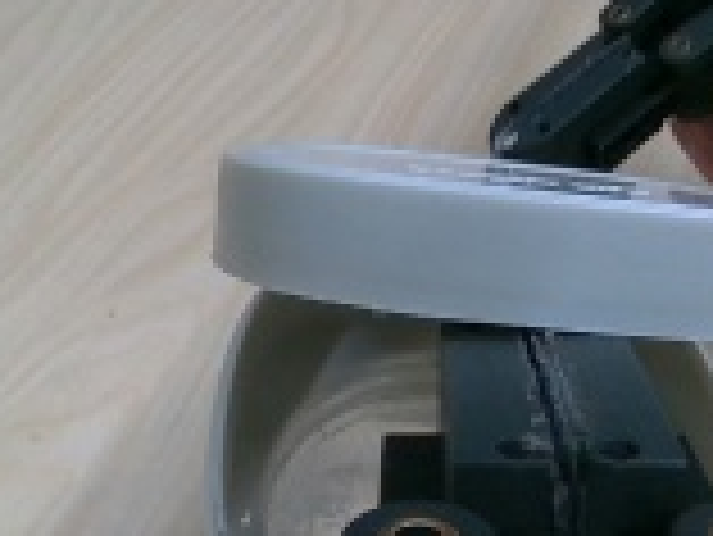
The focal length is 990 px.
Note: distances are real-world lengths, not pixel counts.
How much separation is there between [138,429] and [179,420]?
0.010 m

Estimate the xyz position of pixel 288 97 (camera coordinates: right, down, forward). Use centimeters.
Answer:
(-2.5, -6.3, 37.7)

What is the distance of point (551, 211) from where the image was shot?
10.2 centimetres

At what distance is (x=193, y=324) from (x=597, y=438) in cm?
21.5

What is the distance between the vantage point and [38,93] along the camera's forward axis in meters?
0.367

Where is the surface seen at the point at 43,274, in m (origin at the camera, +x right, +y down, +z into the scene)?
(-0.091, 0.002, 0.297)

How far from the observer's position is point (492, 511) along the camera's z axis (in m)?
0.079

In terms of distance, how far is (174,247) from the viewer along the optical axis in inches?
12.21

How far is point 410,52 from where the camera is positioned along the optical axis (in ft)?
1.347

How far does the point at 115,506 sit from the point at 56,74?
0.638ft

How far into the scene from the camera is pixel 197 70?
0.386 meters

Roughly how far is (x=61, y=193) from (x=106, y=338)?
0.223 ft

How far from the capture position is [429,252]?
10.6cm

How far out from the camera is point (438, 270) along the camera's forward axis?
4.19 inches

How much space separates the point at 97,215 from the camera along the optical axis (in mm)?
318

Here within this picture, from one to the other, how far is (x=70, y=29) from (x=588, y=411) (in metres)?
0.357

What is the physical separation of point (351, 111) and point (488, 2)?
113 mm

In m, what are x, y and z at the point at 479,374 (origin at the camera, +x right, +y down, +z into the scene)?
(0.012, 0.010, 0.095)
